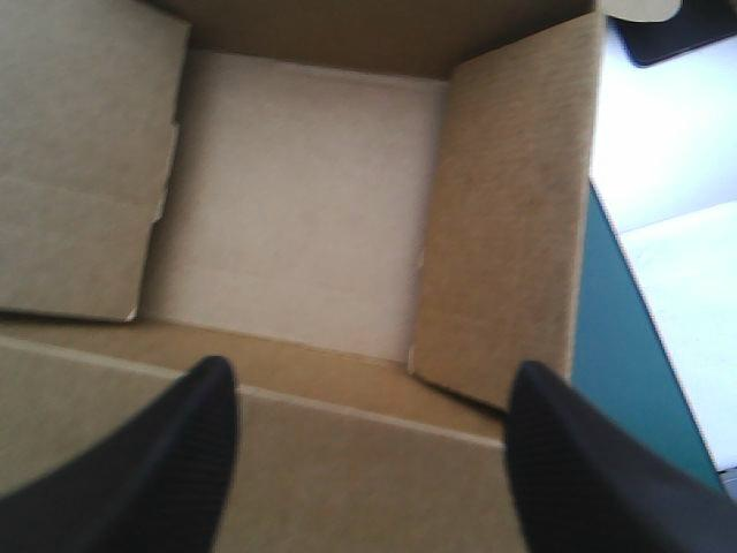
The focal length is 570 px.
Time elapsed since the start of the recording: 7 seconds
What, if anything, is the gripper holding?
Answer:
Nothing
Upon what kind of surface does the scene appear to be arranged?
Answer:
The surface visible at the right is teal, with white areas beyond it.
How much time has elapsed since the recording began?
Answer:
7 seconds
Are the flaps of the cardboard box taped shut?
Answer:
No, the flaps are open, and the interior of the box is visible.
From where the camera is, is the spot at (84, 463) the more distant one compared to the spot at (182, 332)?
Answer:
no
